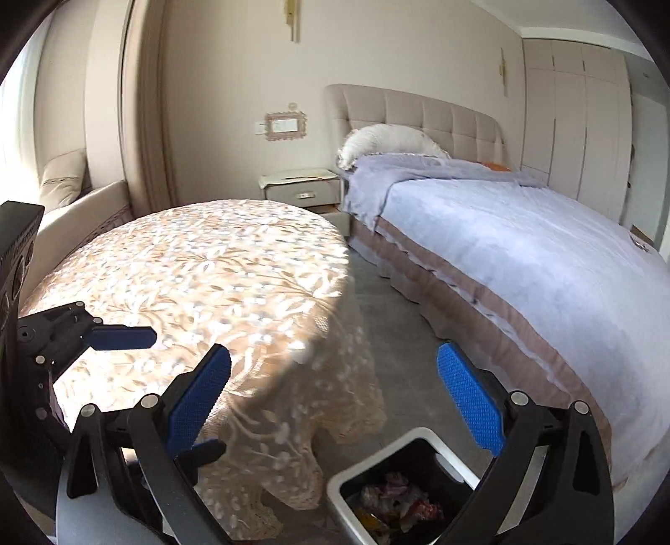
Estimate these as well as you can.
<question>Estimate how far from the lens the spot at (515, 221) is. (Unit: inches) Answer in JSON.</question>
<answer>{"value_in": 26.3}</answer>
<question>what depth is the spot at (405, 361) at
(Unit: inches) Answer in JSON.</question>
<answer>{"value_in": 33.4}</answer>
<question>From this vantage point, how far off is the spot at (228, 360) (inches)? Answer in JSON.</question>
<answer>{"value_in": 4.1}</answer>
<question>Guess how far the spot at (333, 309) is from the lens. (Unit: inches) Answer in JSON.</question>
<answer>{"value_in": 10.9}</answer>
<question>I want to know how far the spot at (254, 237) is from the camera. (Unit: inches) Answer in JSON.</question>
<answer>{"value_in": 17.4}</answer>
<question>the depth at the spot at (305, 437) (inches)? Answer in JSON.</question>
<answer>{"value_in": 10.2}</answer>
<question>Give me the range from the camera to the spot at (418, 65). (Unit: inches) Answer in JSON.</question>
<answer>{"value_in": 57.4}</answer>
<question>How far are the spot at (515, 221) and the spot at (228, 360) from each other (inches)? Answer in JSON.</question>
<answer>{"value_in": 34.3}</answer>
